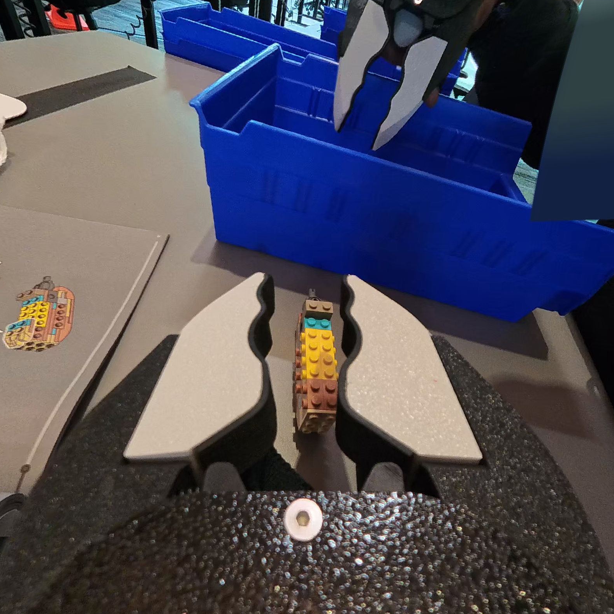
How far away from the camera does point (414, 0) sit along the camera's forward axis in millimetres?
235

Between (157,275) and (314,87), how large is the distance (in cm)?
26.3

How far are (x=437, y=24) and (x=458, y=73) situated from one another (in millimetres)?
556

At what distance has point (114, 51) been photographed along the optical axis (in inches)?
19.49

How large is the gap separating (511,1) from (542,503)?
401mm

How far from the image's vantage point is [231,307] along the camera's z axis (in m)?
0.10

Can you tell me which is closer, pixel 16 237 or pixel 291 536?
pixel 291 536

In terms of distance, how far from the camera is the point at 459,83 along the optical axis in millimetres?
1304

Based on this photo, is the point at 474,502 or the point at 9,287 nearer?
the point at 474,502

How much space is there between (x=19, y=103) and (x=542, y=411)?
1.804 feet

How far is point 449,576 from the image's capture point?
0.04 metres

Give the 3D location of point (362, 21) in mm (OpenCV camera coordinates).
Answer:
(44, -228, 250)

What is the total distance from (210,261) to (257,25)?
680 mm

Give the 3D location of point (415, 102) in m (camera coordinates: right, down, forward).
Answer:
(0.093, -0.175, 0.269)

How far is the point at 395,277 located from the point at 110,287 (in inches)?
8.01

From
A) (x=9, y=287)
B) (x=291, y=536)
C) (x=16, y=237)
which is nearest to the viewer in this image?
(x=291, y=536)

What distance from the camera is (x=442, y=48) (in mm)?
248

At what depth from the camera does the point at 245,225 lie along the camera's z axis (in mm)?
235

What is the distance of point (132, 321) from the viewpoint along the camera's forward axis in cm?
19.4

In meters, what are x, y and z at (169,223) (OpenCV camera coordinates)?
(-0.114, -0.069, 0.260)

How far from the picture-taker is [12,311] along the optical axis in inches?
7.00

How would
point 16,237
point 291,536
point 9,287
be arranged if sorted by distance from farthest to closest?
point 16,237
point 9,287
point 291,536
